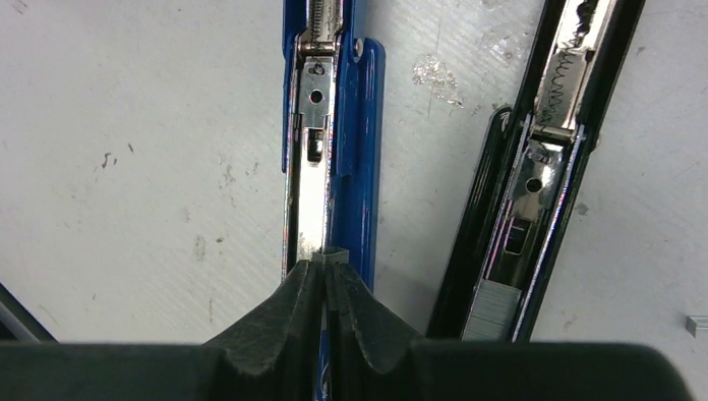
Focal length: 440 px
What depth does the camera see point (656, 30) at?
13.9 cm.
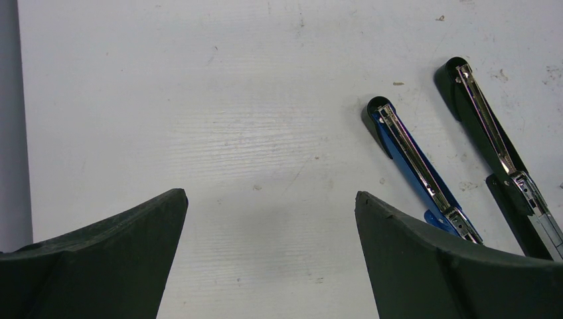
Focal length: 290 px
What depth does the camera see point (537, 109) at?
33.2 cm.
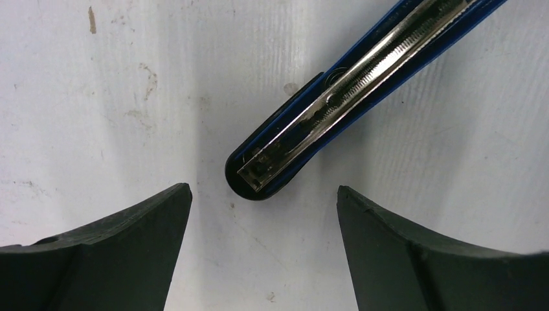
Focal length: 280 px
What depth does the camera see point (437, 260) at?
5.9 cm.
